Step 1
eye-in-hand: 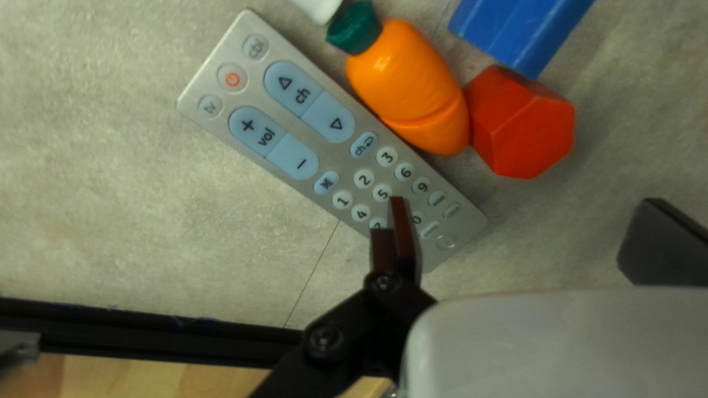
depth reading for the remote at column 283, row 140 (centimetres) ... 16.2
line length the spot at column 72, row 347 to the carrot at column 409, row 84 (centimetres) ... 22.5
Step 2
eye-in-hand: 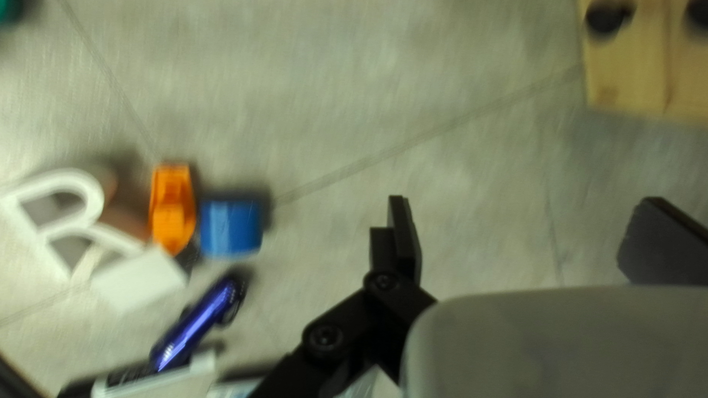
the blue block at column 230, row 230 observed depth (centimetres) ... 28.0
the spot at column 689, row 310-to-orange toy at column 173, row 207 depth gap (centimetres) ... 18.2
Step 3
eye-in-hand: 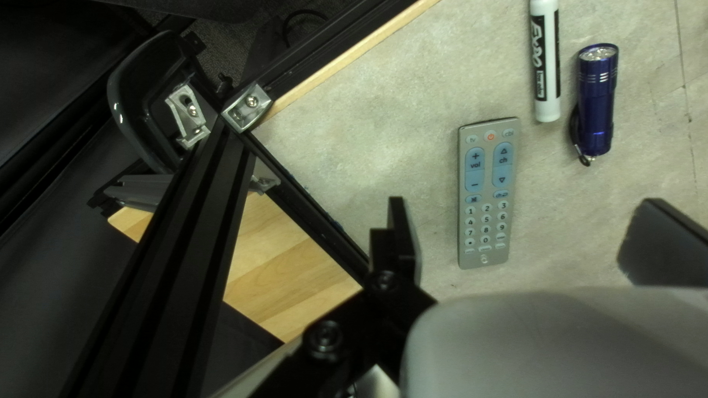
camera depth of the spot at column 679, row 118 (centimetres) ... 33.8
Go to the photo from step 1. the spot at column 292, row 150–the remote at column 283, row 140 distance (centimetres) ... 0.6
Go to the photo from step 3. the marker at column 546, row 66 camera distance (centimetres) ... 28.0
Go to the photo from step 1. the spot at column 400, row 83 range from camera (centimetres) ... 14.5
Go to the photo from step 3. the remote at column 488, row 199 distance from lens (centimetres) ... 33.9
